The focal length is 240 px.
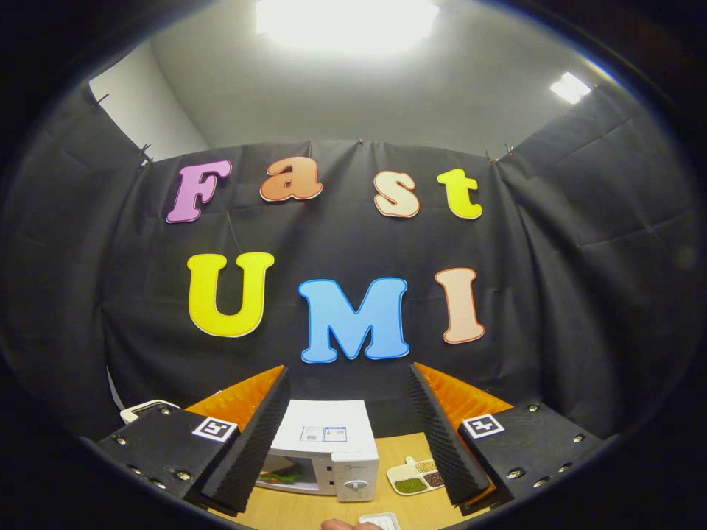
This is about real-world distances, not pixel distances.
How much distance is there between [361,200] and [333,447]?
844 millimetres

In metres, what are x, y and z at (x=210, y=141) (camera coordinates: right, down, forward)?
(-1.463, -1.464, 1.795)

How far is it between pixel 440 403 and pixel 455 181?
1.07m

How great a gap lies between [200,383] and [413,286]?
2.741 feet

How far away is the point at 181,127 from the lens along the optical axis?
4.332 ft

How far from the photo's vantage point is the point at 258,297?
2.271 ft

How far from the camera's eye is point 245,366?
63.5cm

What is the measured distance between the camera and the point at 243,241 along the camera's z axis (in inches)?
29.08

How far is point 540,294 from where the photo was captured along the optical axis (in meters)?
0.72

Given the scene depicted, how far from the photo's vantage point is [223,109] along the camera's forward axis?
4.671 ft

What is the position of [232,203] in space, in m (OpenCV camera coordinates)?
(-0.446, -0.261, 0.772)

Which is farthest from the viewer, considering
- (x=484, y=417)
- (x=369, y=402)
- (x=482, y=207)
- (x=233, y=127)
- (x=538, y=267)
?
(x=233, y=127)

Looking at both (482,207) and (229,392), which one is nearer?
(229,392)

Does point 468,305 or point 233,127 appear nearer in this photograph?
point 468,305

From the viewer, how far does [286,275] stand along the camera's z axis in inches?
28.96

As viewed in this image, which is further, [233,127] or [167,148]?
[233,127]

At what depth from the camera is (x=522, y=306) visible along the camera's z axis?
29.52 inches

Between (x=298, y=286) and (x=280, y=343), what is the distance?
0.21 meters

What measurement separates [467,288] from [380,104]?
1.87 meters

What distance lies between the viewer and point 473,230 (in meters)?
0.88

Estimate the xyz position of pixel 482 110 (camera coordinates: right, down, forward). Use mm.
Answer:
(1233, -1668, 1509)

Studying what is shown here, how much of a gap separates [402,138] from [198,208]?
2.05 meters

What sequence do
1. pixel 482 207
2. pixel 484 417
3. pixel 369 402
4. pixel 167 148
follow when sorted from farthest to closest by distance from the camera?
pixel 167 148, pixel 482 207, pixel 369 402, pixel 484 417
